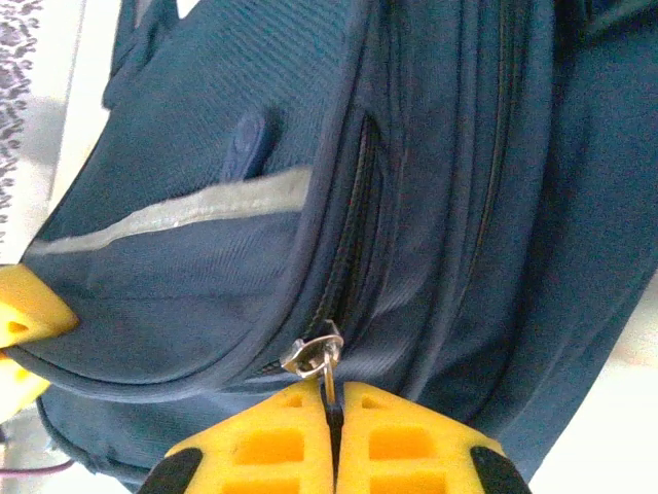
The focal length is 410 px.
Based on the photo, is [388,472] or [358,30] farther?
[358,30]

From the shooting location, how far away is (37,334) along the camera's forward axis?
139 mm

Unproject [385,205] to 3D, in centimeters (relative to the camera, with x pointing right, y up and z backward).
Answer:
(1.2, 1.0, -9.1)

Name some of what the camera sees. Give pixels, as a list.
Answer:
- backpack (207,124)

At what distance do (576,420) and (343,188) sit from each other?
149mm

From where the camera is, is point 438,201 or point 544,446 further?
point 544,446

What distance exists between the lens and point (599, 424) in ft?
0.52

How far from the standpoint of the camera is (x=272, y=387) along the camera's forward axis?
0.10 metres

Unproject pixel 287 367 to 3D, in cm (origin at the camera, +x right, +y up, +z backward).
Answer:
(-0.9, -2.4, -8.3)

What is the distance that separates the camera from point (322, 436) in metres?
0.07

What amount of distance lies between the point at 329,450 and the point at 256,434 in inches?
0.54

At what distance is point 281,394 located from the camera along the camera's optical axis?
0.08 meters

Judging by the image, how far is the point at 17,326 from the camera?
138 mm

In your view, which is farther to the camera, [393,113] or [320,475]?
[393,113]

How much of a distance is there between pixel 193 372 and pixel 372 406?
1.57 inches

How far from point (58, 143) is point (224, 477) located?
75.9cm

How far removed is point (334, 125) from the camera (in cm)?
8.2

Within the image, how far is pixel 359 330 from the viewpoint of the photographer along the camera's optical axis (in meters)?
0.09
